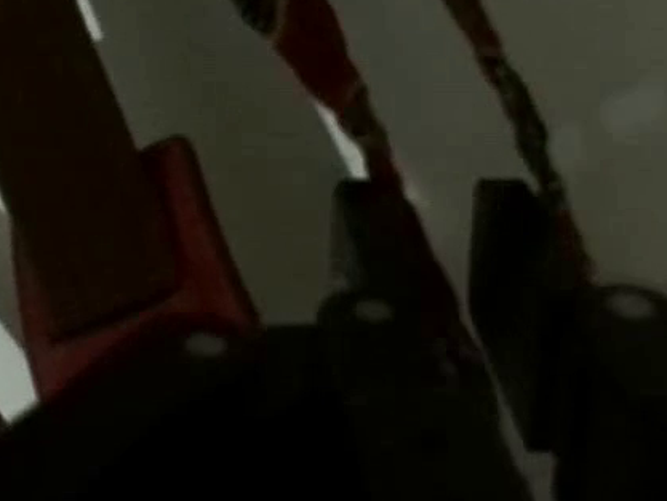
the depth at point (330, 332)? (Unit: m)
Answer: 0.129
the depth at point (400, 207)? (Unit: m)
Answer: 0.158
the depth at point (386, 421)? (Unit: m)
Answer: 0.103
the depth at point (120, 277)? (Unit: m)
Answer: 0.169
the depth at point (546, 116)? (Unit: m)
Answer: 0.201
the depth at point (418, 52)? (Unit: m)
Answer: 0.207
